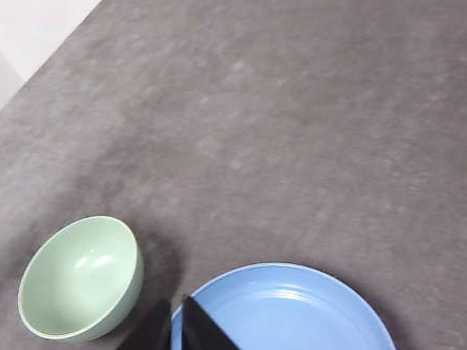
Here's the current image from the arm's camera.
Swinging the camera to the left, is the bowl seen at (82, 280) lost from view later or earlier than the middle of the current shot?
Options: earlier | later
later
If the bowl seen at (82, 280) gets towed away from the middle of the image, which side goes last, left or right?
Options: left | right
right
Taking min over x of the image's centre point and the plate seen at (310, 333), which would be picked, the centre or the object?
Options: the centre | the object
the centre
